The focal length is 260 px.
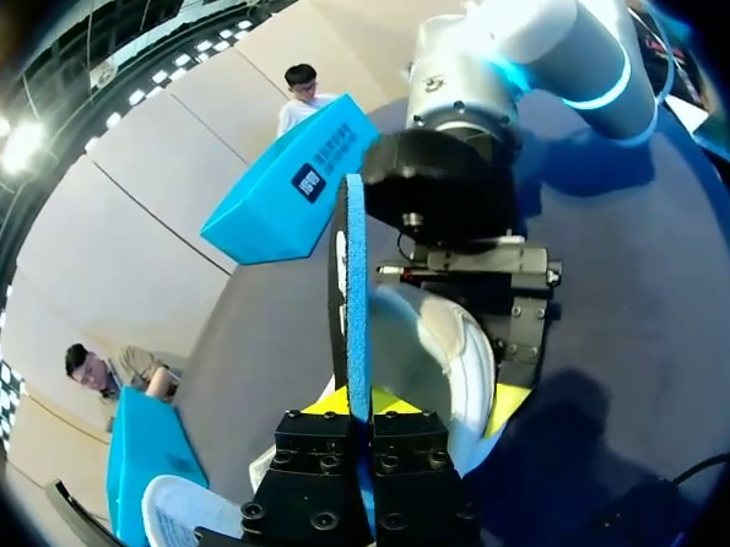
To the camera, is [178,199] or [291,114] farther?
[291,114]

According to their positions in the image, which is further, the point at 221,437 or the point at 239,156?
the point at 239,156

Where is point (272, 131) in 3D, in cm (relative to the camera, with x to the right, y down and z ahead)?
(-80.8, -126.8, 195.8)

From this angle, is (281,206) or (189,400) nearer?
(281,206)

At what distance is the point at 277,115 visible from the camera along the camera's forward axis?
6.424 ft

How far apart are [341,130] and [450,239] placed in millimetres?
424

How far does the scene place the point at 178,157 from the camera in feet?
4.301

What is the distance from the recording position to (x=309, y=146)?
1.336 feet

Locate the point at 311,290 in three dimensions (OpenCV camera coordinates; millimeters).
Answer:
(-75, 23, 356)

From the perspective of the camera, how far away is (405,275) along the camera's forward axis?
190 mm

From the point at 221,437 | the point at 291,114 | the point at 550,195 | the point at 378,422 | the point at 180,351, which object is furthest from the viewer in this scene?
the point at 291,114

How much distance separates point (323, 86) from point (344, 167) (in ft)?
6.730

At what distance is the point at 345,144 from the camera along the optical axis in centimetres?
47.2

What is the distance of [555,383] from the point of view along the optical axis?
0.130 metres

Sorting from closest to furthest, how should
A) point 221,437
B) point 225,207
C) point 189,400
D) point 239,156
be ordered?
point 221,437, point 189,400, point 225,207, point 239,156

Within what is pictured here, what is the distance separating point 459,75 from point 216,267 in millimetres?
1767

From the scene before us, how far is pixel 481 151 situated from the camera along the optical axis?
0.127 m

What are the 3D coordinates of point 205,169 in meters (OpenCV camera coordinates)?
(-1.131, -0.756, 1.495)

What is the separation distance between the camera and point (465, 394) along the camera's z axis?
0.315ft

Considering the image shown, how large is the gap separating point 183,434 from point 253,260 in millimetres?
408

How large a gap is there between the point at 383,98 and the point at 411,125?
7.474ft

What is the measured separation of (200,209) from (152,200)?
0.368 metres

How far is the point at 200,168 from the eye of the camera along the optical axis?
1462mm
